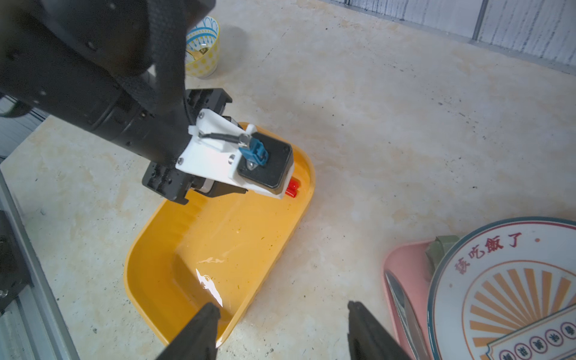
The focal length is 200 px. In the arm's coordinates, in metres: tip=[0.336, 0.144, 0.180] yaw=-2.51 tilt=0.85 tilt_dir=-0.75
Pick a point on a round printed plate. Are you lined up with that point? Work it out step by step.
Round printed plate: pixel (502, 296)
Where the gripper would land, going straight down: (314, 286)
Error right in the image ~ 0.185 m
Error up in the image ~ -0.005 m
Image right, in the arm's axes = (cos(yaw), sin(yaw)) = (cos(-2.51), sin(-2.51)) = (-0.807, -0.590)
Image up, in the arm's axes = (-sin(yaw), cos(yaw)) = (0.590, -0.807)
Move = error right * image right + error up * image up = 0.185 * (-0.807, -0.590) + (-0.005) * (0.590, -0.807) = (-0.152, -0.105) m
Target = tip + move = (0.336, 0.144) + (-0.152, -0.105) = (0.184, 0.039) m
Distance to move = sqrt((-0.152)**2 + (-0.105)**2) = 0.185 m
Lined up (within 0.02 m)? 0.185 >= 0.02, so no
